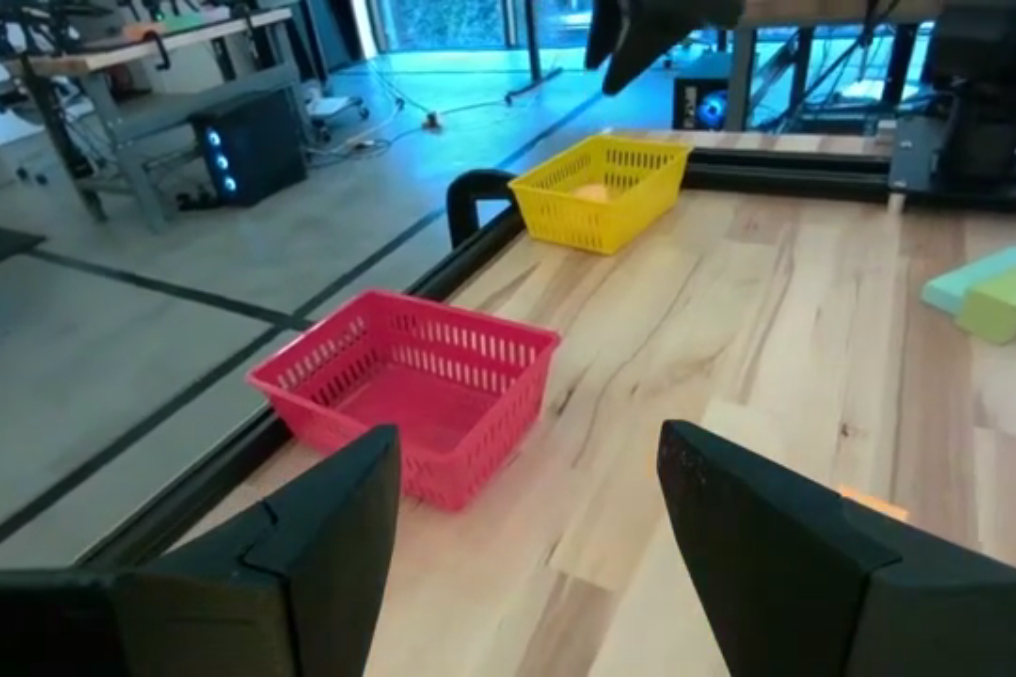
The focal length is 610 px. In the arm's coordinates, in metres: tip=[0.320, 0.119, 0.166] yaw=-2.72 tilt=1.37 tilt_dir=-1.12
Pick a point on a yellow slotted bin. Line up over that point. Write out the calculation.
Yellow slotted bin: pixel (623, 213)
Spot straight below the gripper: below the picture
Error right in the picture: about 0.103 m
Error up in the picture: about 0.418 m
Picture right, in the arm's axes = (cos(yaw), sin(yaw)) = (cos(-2.72), sin(-2.72)) = (-0.912, -0.409)
Picture up, in the arm's axes = (-sin(yaw), cos(yaw)) = (0.409, -0.912)
Move = error right * picture right + error up * picture up = 0.103 * (-0.912, -0.409) + 0.418 * (0.409, -0.912) = (0.077, -0.423) m
Target = tip + move = (0.320, 0.119) + (0.077, -0.423) = (0.397, -0.304) m
Distance to move = sqrt(0.077^2 + (-0.423)^2) = 0.430 m
Lined up to begin with (within 0.02 m)? 0.430 >= 0.02, so no
